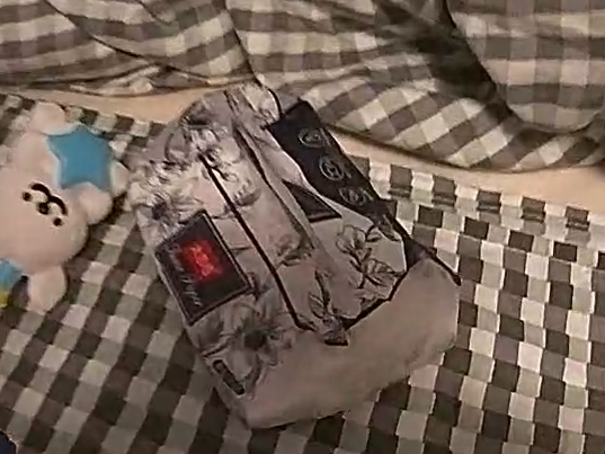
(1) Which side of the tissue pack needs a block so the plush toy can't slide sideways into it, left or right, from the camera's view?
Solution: Left.
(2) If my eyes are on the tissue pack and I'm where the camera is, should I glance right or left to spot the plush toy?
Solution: Left.
